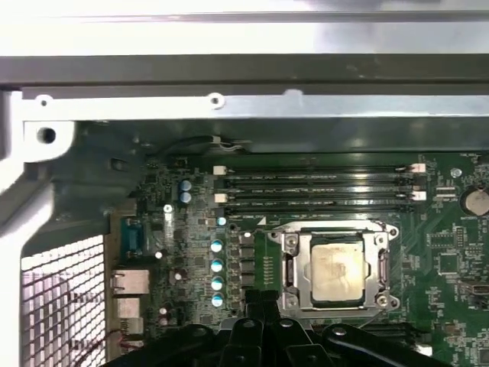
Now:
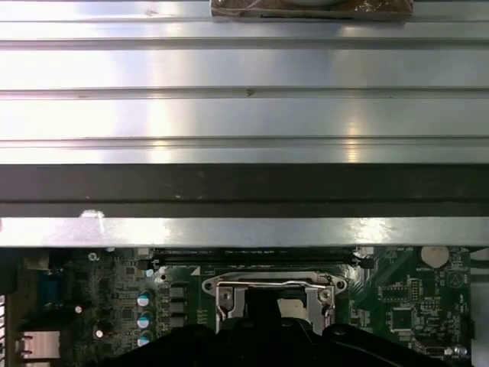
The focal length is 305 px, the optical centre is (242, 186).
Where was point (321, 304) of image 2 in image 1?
[377, 248]
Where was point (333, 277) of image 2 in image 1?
[387, 225]
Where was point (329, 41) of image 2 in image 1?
[374, 15]
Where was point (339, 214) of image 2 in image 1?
[476, 93]
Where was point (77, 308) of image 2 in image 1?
[157, 254]
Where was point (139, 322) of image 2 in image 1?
[212, 266]
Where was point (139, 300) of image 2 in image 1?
[212, 246]
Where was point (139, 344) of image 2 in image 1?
[212, 288]
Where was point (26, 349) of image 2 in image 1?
[119, 285]
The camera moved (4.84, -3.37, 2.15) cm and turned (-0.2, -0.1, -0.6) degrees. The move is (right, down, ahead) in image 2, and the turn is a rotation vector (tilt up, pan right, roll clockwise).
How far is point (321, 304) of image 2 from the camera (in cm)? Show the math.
In image 1: (377, 248)
Lens distortion: small
Without the rotation = (377, 248) rotated by (0.2, 0.1, 0.6) degrees = (377, 248)
Parallax in x = 377 - 321 = 56 px
Pixels from centre = 377 - 242 = 135 px
Depth = (focal length * move right - pixels from centre * move ahead) / parallax = (305 * 4.84 - 135 * 2.15) / 56 = (1476.2 - 290.25) / 56 = 1185.95 / 56 = 21.2 cm
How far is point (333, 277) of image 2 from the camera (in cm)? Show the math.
In image 1: (387, 225)
Lens distortion: small
Without the rotation = (387, 225) rotated by (0.2, 0.1, 0.6) degrees = (387, 225)
Parallax in x = 387 - 333 = 54 px
Pixels from centre = 387 - 242 = 145 px
Depth = (focal length * move right - pixels from centre * move ahead) / parallax = (305 * 4.84 - 145 * 2.15) / 54 = (1476.2 - 311.75) / 54 = 1164.45 / 54 = 21.6 cm
